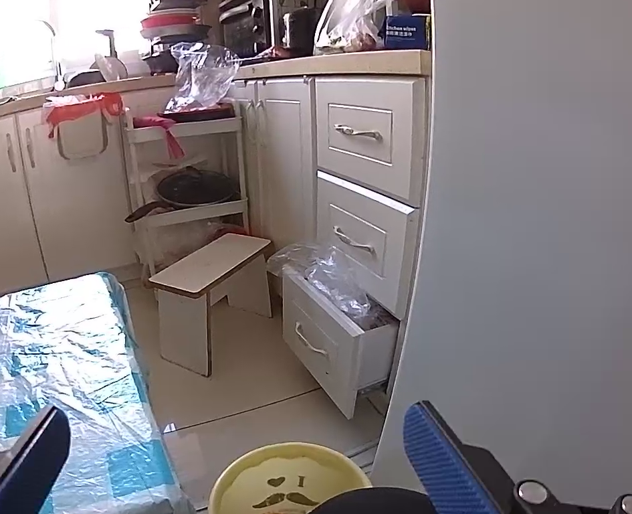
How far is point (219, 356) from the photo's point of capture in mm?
1130

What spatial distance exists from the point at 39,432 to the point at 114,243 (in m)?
1.502

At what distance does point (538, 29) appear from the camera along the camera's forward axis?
285 mm

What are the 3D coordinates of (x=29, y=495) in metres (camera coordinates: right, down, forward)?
(-0.063, 0.054, 0.065)

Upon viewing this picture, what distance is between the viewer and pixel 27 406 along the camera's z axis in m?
0.348

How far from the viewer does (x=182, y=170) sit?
1.353 meters

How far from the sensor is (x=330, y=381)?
86.9 centimetres

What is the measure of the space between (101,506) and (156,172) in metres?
1.227

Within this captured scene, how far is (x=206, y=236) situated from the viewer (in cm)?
133.1

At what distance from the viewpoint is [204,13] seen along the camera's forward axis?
1625mm

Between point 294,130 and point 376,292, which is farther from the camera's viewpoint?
point 294,130

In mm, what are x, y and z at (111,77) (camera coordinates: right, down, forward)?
(-738, -704, 1321)

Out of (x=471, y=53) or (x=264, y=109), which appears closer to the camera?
(x=471, y=53)

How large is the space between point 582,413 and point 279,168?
0.970 m

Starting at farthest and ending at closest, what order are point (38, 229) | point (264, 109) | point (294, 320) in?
point (38, 229) > point (264, 109) > point (294, 320)

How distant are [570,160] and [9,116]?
1.501 metres

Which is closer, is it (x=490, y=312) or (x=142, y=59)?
(x=490, y=312)

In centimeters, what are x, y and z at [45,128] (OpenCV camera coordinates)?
(-89.2, -46.7, 113.8)

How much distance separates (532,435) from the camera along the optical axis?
36.7cm

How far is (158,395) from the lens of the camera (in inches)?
37.69

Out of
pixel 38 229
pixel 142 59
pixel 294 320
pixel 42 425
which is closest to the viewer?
pixel 42 425

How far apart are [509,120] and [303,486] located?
0.569 meters

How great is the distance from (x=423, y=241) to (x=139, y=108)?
3.894 ft
